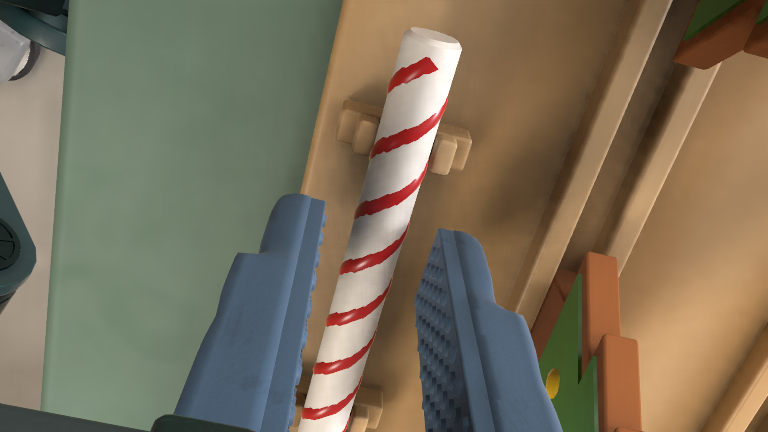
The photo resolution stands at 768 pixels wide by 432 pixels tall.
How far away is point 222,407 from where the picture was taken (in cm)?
8.4

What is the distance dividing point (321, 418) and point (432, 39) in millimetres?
97

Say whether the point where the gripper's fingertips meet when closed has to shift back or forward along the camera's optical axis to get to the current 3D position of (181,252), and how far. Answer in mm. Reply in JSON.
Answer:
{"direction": "forward", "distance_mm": 30}

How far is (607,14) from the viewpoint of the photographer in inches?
5.76

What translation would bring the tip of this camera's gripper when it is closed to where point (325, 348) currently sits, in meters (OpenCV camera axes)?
(-0.011, 0.024, 0.011)

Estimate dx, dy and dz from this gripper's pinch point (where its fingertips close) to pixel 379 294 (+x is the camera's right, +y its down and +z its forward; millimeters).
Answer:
(2, 10, 3)

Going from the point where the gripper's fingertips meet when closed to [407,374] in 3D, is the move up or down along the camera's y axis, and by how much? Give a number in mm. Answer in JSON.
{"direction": "down", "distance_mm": 36}

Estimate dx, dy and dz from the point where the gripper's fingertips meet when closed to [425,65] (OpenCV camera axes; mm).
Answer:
(11, -37, -22)

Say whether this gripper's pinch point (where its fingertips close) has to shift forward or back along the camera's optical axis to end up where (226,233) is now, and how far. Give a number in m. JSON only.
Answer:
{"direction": "forward", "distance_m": 0.028}

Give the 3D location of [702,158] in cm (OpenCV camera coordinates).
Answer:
(7.6, -1.4, 16.1)

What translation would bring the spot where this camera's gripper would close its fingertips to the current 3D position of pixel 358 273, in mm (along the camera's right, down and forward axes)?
(-3, 5, -1)

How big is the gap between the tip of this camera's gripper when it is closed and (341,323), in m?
0.020

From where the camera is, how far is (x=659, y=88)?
0.154 metres

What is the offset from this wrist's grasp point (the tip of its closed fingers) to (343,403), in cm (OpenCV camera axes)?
(-0.7, 3.9, 1.6)

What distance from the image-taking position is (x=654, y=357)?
0.187 metres

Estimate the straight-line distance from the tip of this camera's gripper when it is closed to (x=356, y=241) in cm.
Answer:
0.5

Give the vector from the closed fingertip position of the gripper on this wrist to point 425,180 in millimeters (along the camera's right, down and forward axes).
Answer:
(13, -17, 11)

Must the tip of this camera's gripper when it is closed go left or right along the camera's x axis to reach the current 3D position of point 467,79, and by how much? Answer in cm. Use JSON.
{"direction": "right", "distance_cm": 2.2}
